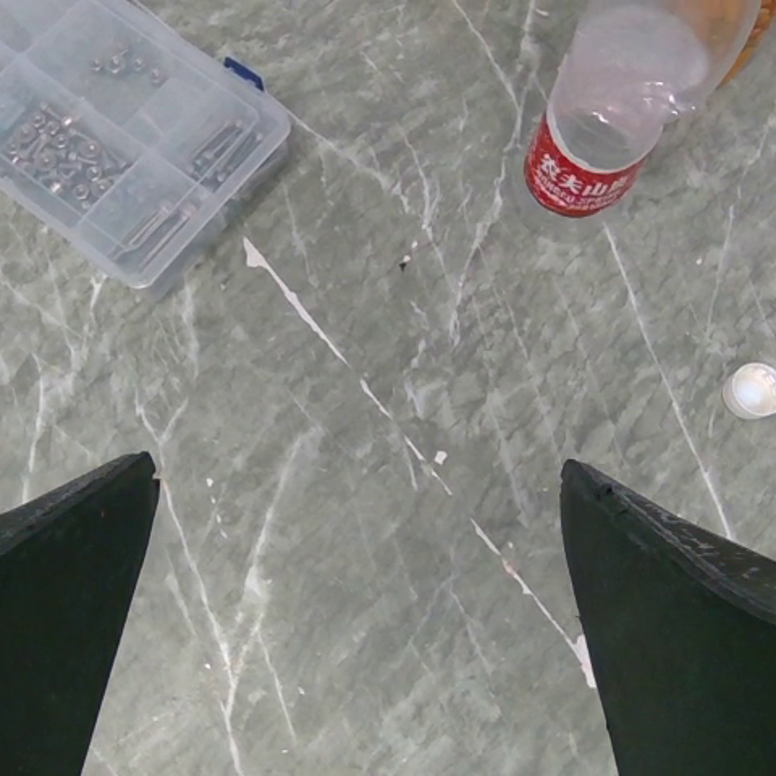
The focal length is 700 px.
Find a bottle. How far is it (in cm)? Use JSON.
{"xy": [655, 49], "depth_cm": 29.4}
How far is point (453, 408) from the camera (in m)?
0.399
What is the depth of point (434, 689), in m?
0.360
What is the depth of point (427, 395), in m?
0.400
